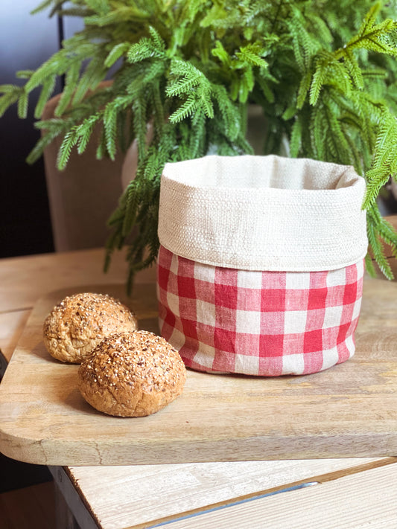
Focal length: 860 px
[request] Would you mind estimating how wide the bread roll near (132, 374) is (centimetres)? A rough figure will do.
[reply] I'd estimate 8 cm.
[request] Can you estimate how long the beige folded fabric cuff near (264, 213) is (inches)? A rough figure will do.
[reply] I make the beige folded fabric cuff near (264, 213) about 7 in.
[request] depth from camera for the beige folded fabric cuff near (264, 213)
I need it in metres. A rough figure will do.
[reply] Its depth is about 0.68 m.
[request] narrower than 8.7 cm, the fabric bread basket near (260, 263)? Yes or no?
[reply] No
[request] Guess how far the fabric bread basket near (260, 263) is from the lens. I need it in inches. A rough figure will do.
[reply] Around 27 in.
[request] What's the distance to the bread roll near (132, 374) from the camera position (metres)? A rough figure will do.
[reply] I'd say 0.66 m.
